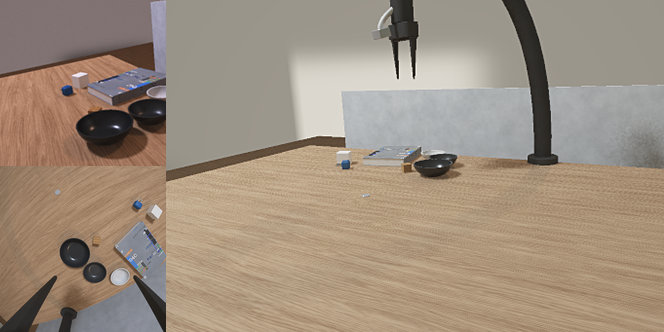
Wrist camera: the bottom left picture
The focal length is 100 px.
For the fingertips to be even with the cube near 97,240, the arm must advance 24.1 centimeters.
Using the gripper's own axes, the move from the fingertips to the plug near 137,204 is 15.3 centimeters right, 14.3 centimeters up and 23.8 centimeters forward.
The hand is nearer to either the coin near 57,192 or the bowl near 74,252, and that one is the bowl.
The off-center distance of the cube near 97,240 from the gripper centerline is 0.7 centimeters right.
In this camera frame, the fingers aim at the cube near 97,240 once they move up.
